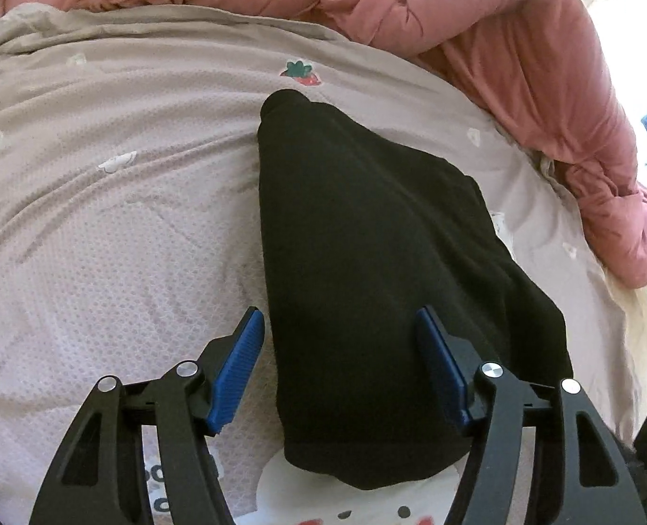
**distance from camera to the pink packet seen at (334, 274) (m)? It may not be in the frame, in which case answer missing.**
missing

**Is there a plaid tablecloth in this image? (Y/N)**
N.

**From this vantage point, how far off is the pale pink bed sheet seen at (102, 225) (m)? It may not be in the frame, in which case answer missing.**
Approx. 0.146 m.

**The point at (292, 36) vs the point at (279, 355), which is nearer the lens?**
The point at (279, 355).

